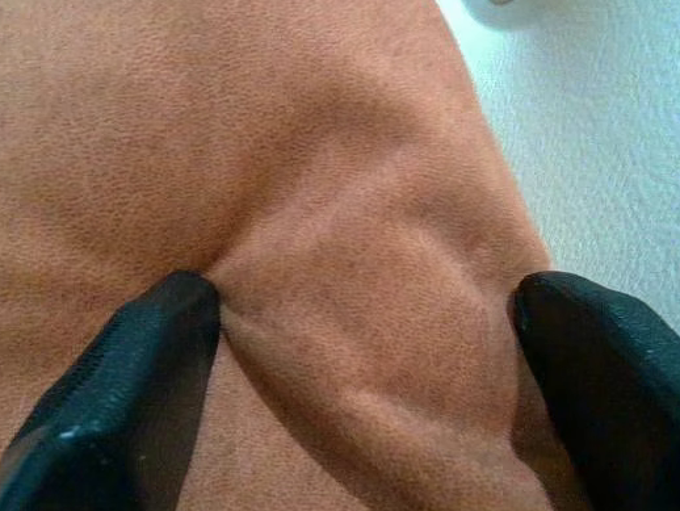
Input: What's the z-distance of point (332, 305) from the camera? Roughly is fine.
Output: 9 cm.
Input: For my depth test, please say which of point (280, 229) and point (600, 355) is the farther object.
Output: Point (280, 229).
Input: Is it the case that point (666, 246) is closer to the camera than point (47, 210)? True or false?
Output: False.
